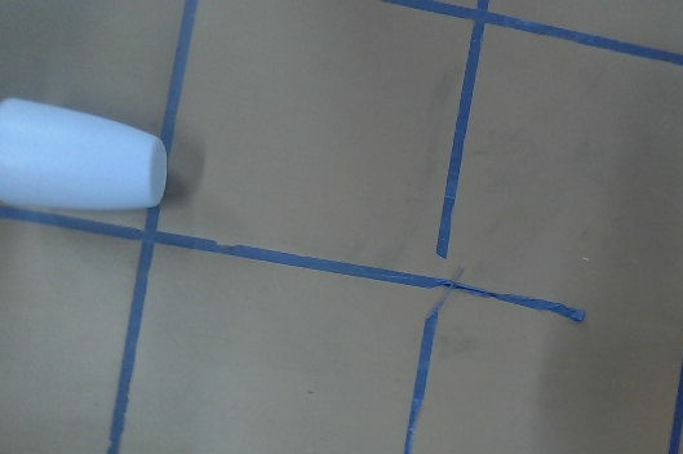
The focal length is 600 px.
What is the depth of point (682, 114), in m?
0.546
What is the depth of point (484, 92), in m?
0.528
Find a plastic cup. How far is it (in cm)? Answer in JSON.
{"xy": [65, 157], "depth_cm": 42.8}
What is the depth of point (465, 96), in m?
0.526
